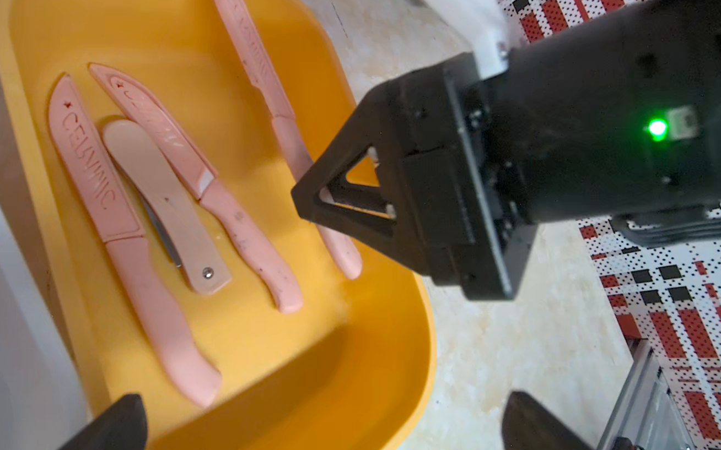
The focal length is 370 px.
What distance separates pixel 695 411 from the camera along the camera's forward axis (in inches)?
24.06

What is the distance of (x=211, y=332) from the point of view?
197 mm

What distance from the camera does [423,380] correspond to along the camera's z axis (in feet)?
0.68

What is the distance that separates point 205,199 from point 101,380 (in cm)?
11.5

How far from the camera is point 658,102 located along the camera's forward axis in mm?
96

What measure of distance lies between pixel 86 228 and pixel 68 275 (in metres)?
0.07

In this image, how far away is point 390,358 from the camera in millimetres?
228

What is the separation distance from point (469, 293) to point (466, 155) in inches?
1.56

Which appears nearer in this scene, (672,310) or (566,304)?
(566,304)

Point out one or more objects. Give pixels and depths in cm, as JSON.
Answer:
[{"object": "beige-pink folding knife", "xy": [161, 201], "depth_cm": 19.0}, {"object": "yellow storage box", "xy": [389, 334], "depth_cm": 23.2}, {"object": "salmon-pink sheathed knife", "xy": [108, 218], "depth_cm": 17.2}]

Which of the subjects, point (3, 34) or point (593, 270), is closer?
point (3, 34)

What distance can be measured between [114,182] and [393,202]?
0.14m

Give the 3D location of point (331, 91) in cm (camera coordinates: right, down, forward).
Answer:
(-1.9, -7.8, 22.6)

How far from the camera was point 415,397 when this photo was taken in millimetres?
201

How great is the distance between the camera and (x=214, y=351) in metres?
0.20

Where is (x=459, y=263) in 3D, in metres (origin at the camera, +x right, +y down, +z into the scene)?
(0.029, 0.010, 0.116)

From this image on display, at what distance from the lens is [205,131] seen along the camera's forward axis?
22.1 cm

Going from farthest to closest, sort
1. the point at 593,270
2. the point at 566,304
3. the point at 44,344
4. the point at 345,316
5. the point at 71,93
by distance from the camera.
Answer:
1. the point at 593,270
2. the point at 566,304
3. the point at 345,316
4. the point at 71,93
5. the point at 44,344
